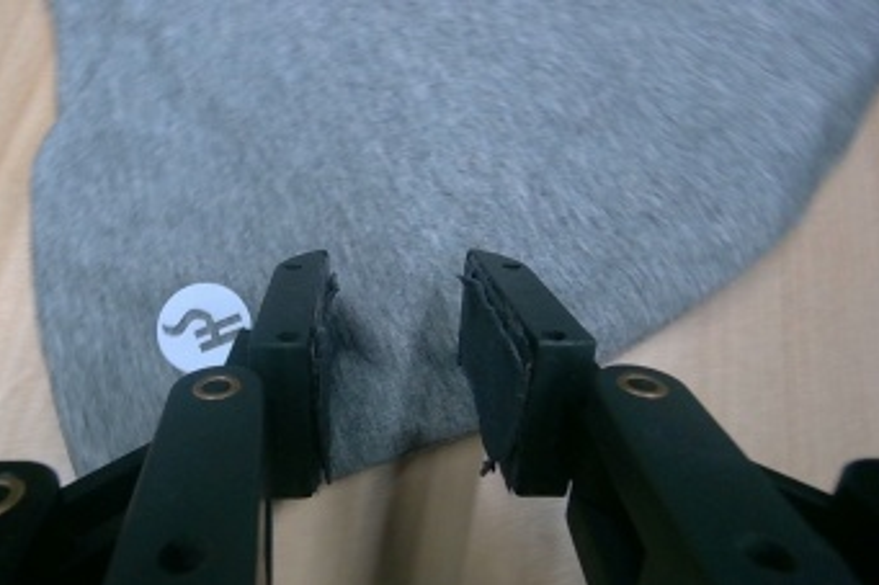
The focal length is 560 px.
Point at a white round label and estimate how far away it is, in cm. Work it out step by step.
Position in the image: (202, 326)
Edge pixels: (171, 365), (226, 287)
Span in pixels = √((226 − 171)² + (365 − 287)²) = 95 px
Real span ≈ 1.8 cm
Depth = focal length × real span ÷ span in pixels = 560 × 1.8 ÷ 95 = 10.6 cm
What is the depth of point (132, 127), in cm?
13.0
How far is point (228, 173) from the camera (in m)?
0.119
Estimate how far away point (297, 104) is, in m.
0.134
